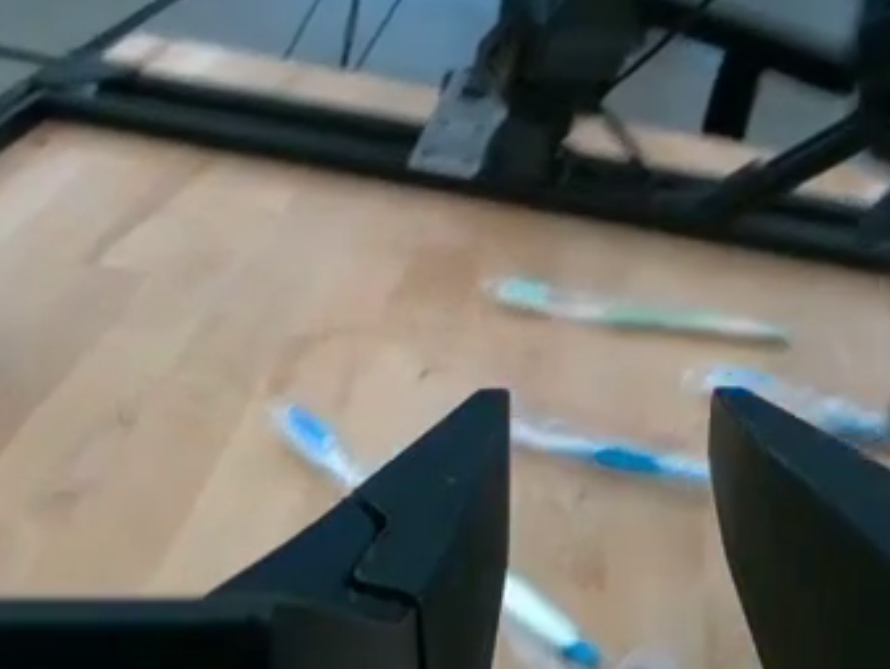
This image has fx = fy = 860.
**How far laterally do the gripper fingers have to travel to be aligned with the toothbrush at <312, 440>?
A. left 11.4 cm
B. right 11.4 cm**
A

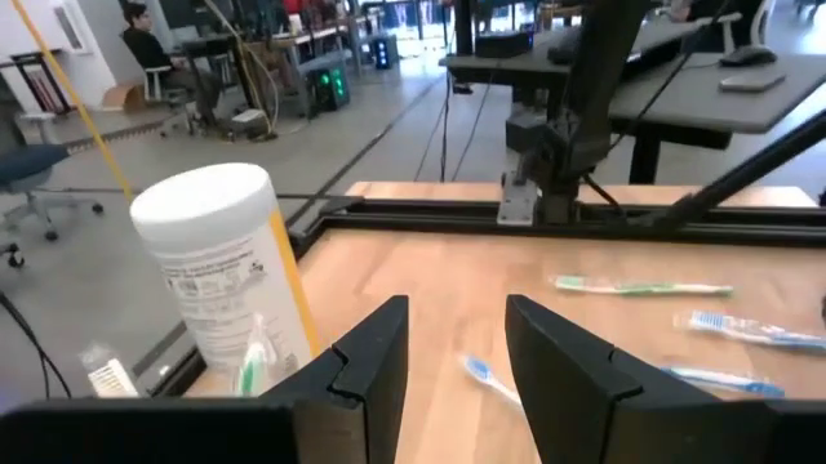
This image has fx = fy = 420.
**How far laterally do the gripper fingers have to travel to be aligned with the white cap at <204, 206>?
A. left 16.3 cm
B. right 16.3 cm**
A

